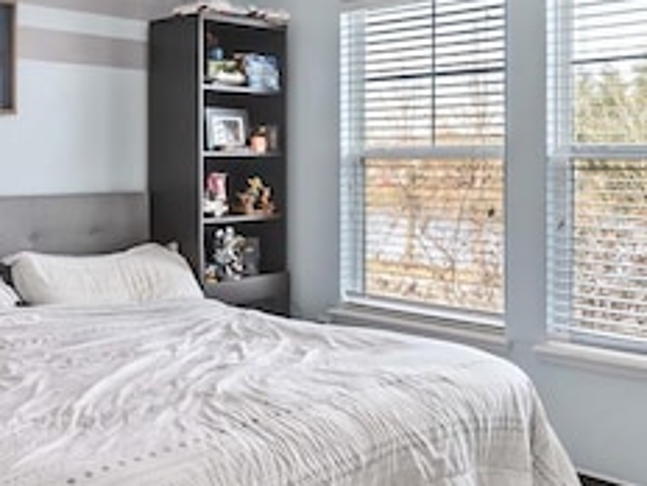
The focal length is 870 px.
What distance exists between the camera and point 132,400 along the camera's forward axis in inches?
86.1

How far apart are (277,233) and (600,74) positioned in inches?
73.0

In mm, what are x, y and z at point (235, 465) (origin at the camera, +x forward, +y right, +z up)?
(1861, -194, -473)

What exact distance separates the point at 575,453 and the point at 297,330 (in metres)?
1.32

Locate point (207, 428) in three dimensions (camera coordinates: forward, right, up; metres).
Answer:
(2.00, -0.27, -0.43)

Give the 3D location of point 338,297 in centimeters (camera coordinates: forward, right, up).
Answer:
(443, 6, -27)

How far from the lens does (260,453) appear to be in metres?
1.93

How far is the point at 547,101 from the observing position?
3.64 meters

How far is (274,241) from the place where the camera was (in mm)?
4665

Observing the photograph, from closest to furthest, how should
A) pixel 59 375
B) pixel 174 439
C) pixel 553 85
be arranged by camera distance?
pixel 174 439 → pixel 59 375 → pixel 553 85

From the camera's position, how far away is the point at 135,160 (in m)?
4.28

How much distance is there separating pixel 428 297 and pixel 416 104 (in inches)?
35.1

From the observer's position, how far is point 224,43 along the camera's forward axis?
4420 mm

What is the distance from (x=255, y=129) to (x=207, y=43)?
0.56 metres

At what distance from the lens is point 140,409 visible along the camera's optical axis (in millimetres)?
2121

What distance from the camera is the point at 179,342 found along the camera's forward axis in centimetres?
291

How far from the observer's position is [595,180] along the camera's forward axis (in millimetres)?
3562

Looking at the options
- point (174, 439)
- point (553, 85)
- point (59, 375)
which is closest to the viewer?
point (174, 439)

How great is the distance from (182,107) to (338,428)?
2401 millimetres

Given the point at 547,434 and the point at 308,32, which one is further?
the point at 308,32

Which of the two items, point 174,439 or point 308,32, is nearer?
point 174,439

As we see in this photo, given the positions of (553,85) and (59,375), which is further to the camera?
(553,85)

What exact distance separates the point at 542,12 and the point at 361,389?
2.00 metres
